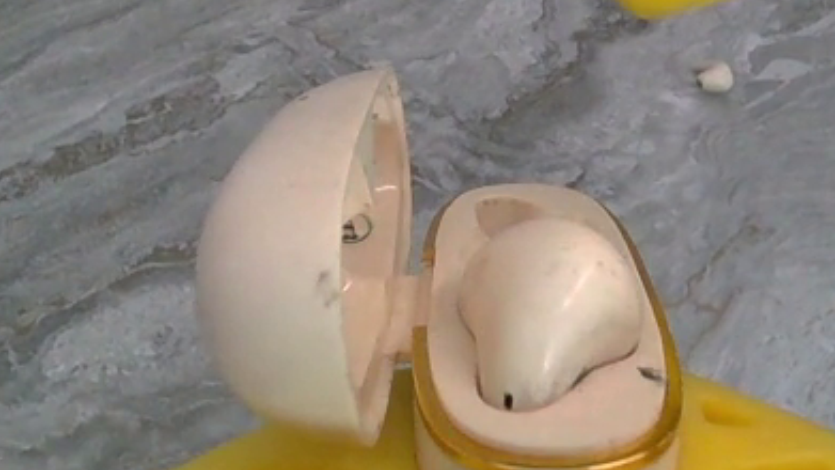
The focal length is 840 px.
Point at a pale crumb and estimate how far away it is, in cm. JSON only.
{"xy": [714, 80], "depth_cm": 44.8}
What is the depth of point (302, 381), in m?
0.07
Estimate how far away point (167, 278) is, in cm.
33.2
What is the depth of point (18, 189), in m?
0.38
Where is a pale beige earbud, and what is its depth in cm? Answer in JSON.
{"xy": [552, 310], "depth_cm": 6.6}
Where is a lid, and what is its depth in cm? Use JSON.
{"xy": [306, 321], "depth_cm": 6.4}
